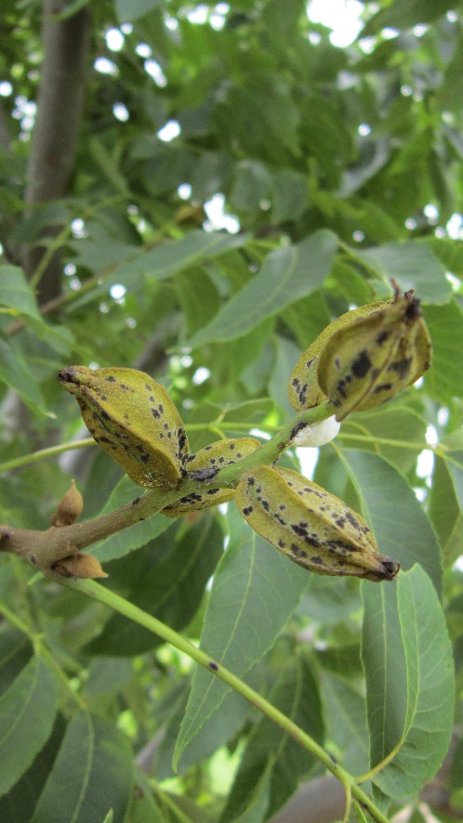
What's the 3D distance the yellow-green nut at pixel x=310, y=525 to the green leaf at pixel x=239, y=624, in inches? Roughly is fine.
About 4 in.

